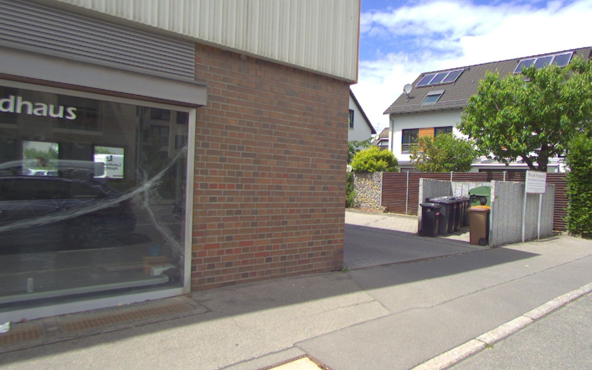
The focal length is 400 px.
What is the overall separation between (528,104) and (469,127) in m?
2.53

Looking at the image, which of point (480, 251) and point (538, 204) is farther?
point (538, 204)

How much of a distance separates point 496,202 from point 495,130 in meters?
5.48

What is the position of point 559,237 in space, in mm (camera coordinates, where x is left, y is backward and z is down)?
(-7852, -11084, 1463)

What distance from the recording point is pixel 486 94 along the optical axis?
14.1m

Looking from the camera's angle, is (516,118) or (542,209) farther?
(516,118)

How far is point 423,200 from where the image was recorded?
11359 mm

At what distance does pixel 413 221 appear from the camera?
14.6m

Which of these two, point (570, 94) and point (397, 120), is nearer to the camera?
point (570, 94)

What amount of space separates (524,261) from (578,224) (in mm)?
5606

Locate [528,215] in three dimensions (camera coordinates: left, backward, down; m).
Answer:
(-6.52, -10.48, 0.79)

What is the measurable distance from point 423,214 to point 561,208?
5.08m

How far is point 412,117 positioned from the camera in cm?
2919

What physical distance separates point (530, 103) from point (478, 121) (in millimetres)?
2039

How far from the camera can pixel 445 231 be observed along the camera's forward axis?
11283mm

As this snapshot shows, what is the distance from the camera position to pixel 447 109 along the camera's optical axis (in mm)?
27381

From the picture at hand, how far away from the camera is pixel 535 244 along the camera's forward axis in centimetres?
971

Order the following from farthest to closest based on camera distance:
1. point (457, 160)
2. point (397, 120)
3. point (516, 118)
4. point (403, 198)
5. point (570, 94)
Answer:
point (397, 120), point (457, 160), point (403, 198), point (516, 118), point (570, 94)

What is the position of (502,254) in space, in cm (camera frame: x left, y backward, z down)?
(-461, -835, 146)

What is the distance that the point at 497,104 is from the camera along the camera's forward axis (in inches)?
575

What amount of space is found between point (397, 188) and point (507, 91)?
595cm

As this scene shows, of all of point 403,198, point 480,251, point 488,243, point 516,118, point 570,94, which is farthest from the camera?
point 403,198

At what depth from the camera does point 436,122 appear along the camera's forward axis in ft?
91.5
